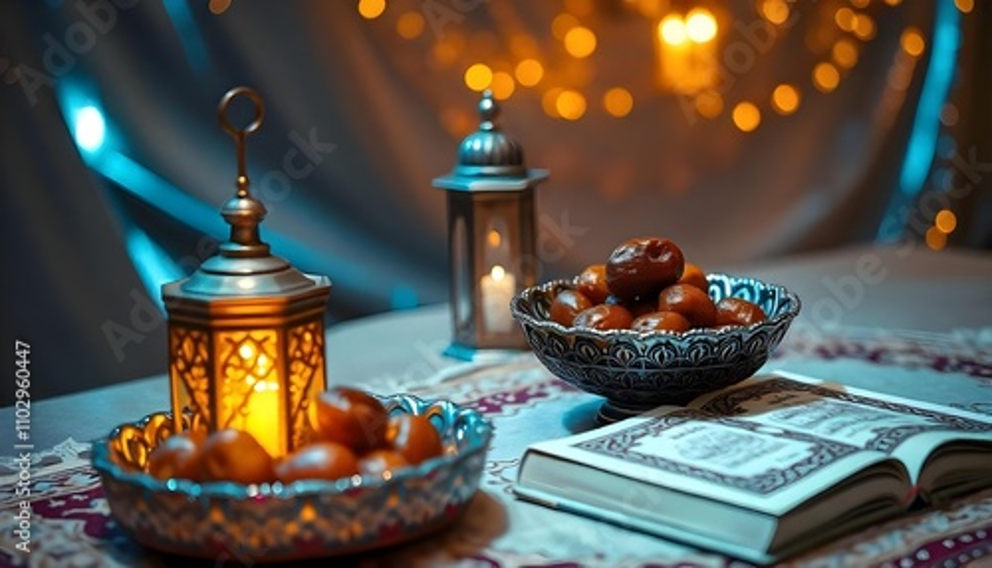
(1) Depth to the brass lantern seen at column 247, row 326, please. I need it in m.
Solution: 1.070 metres
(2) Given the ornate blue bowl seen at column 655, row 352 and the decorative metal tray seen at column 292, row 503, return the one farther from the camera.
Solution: The ornate blue bowl
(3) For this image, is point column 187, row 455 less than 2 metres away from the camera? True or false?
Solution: True
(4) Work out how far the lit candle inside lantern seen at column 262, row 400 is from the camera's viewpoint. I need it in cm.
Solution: 109.1 centimetres
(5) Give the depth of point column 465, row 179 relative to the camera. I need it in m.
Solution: 1.521 metres
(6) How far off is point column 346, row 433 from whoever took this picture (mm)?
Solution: 1067 millimetres
